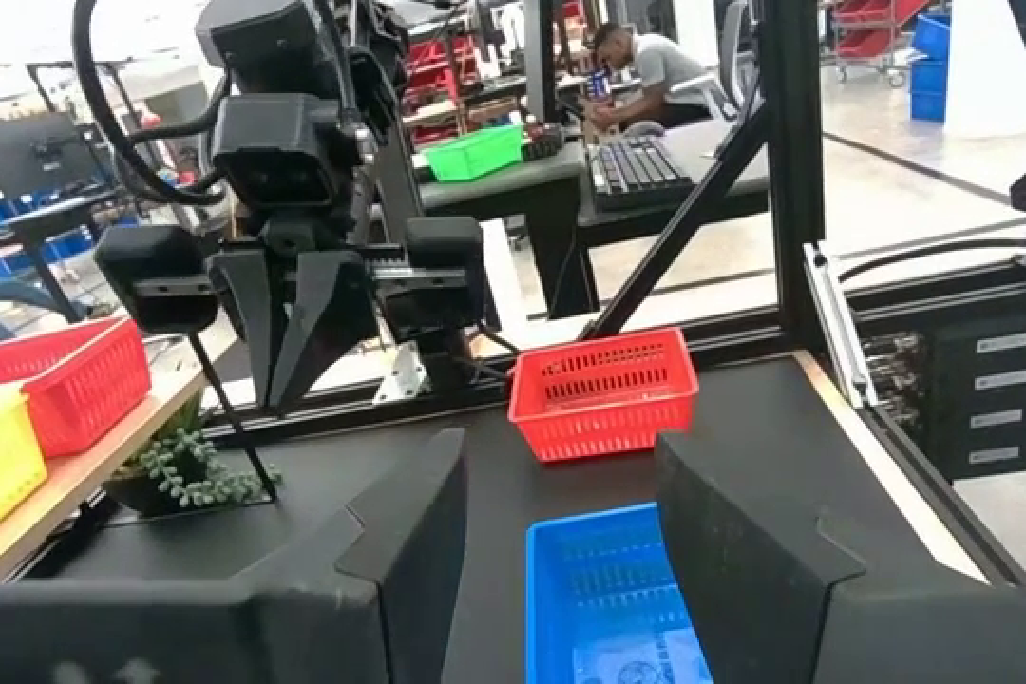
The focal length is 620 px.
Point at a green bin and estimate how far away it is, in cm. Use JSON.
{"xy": [487, 151], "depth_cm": 104.2}
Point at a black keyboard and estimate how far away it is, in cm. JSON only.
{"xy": [639, 179], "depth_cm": 98.5}
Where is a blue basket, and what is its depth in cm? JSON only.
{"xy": [608, 626], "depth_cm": 37.4}
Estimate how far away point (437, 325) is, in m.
0.335
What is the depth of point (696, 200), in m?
0.554
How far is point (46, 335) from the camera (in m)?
0.508
